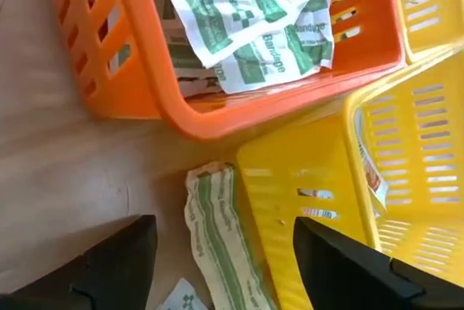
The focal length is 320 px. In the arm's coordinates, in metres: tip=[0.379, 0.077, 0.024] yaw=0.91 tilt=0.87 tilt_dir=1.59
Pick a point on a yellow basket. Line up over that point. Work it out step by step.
Yellow basket: at (415, 105)
Going straight down, the gripper lands at: (198, 231)
Offset right in the picture ≈ 0.137 m
Offset up in the picture ≈ 0.073 m
Picture right, in the arm's axes = (cos(yaw), sin(yaw)) = (cos(0.91), sin(0.91)) = (0.614, 0.790)
Picture up, in the arm's axes = (-sin(yaw), cos(yaw)) = (-0.790, 0.614)
Move = offset right * picture right + offset up * picture up = 0.137 * (0.614, 0.790) + 0.073 * (-0.790, 0.614) = (0.026, 0.153) m
Goal = tip + move = (0.379, 0.077) + (0.026, 0.153) = (0.405, 0.230) m
Distance to move = sqrt(0.026^2 + 0.153^2) = 0.155 m
Lined up already (within 0.02 m)? 0.155 >= 0.02, so no
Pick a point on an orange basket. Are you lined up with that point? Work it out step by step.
Orange basket: at (135, 93)
Going straight down, the gripper lands at: (198, 231)
Offset right in the picture ≈ -0.048 m
Offset up in the picture ≈ 0.030 m
Picture right, in the arm's axes = (cos(yaw), sin(yaw)) = (cos(0.91), sin(0.91)) = (0.614, 0.790)
Picture up, in the arm's axes = (-sin(yaw), cos(yaw)) = (-0.790, 0.614)
Move = offset right * picture right + offset up * picture up = -0.048 * (0.614, 0.790) + 0.030 * (-0.790, 0.614) = (-0.053, -0.020) m
Goal = tip + move = (0.379, 0.077) + (-0.053, -0.020) = (0.326, 0.057) m
Distance to move = sqrt((-0.053)^2 + (-0.020)^2) = 0.057 m
Lined up (within 0.02 m)? 0.057 >= 0.02, so no
